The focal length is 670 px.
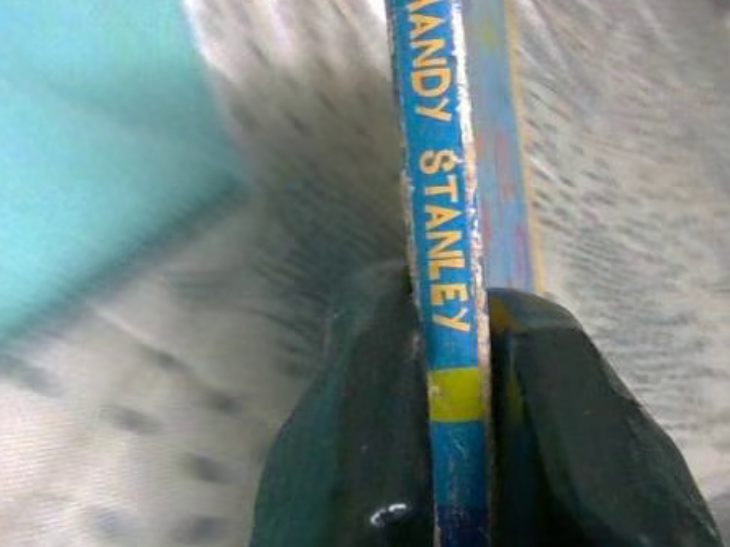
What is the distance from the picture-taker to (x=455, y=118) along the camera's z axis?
7.4cm

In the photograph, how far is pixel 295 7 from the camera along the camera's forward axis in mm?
256

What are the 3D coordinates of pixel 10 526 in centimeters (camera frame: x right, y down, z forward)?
(-5.5, 4.0, 10.8)

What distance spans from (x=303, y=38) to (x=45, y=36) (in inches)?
3.99

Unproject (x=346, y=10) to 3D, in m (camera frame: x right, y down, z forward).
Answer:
(-0.007, -0.110, 0.277)

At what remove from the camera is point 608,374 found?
0.231 feet

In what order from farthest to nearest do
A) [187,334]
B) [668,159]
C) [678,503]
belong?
[668,159], [187,334], [678,503]

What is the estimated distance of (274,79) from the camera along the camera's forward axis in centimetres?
22.0

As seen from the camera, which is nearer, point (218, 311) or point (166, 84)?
point (218, 311)

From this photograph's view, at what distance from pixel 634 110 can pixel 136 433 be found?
0.406m

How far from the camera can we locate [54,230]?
13.9 cm

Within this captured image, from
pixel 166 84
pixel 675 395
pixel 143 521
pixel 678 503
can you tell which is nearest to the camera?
pixel 678 503

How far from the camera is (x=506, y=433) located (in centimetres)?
7.1

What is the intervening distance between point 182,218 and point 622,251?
217 mm

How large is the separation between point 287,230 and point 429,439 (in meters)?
0.119

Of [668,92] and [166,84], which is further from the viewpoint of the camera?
[668,92]

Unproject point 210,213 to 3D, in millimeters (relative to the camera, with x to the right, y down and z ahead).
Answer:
(-38, -15, 167)

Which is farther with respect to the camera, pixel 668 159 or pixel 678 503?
pixel 668 159

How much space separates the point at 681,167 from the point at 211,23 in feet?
1.094

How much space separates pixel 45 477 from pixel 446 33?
0.095 meters

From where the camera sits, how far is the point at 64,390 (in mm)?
123

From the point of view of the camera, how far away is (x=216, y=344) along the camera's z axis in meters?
0.146

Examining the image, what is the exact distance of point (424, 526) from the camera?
0.201 ft
